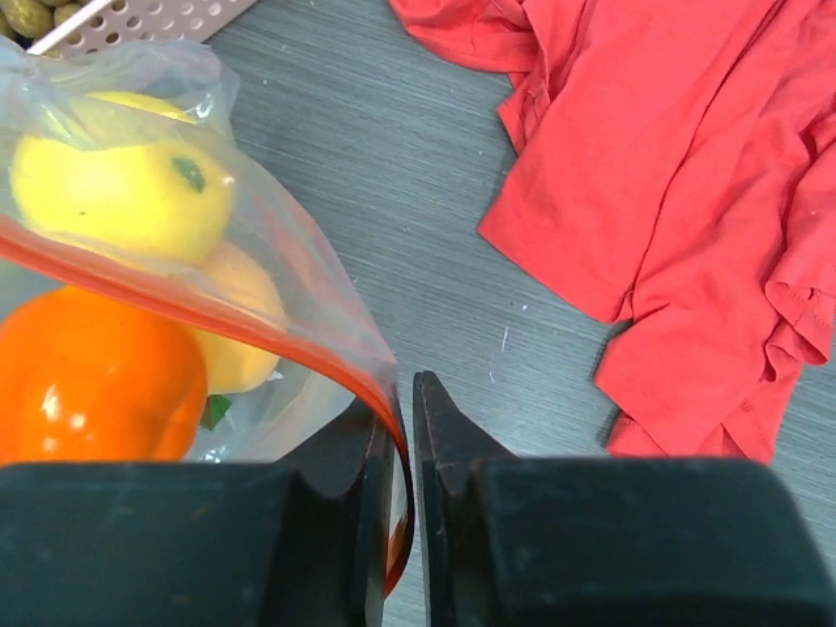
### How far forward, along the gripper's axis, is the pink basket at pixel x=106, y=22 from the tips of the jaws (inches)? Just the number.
8.4

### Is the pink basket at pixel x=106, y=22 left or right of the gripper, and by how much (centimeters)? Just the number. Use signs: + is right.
-16.1

